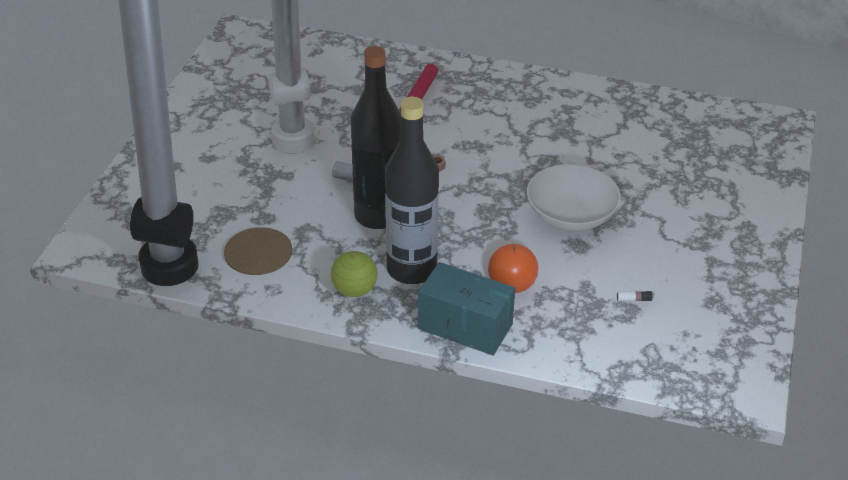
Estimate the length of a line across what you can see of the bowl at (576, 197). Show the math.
Real size ≈ 14.3 cm
Edge pixels: (528, 197), (620, 197)
Size in pixels = 620 - 528 = 92 px
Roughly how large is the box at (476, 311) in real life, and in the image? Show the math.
Real size ≈ 14.4 cm
Edge pixels: (418, 291), (512, 324)
Size in pixels = √((512 - 418)² + (324 - 291)²) = 100 px
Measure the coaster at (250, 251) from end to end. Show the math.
Real size ≈ 10.1 cm
Edge pixels: (224, 251), (291, 251)
Size in pixels = 291 - 224 = 67 px
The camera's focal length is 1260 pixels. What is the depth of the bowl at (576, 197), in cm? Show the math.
Depth = focal length · real size / size in pixels = 1260 · 14.3 / 92 = 195.8 cm
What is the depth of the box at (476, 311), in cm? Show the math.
Depth = focal length · real size / size in pixels = 1260 · 14.4 / 100 = 181.4 cm
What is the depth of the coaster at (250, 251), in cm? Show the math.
Depth = focal length · real size / size in pixels = 1260 · 10.1 / 67 = 189.9 cm
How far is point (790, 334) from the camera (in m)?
1.794
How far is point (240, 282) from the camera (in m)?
1.865
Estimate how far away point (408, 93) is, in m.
2.224
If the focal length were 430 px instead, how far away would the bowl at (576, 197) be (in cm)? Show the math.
Depth = focal length · real size / size in pixels = 430 · 14.3 / 92 = 66.8 cm
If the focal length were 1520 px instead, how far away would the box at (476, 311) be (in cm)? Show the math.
Depth = focal length · real size / size in pixels = 1520 · 14.4 / 100 = 218.9 cm
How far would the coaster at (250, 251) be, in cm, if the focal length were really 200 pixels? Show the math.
Depth = focal length · real size / size in pixels = 200 · 10.1 / 67 = 30.1 cm
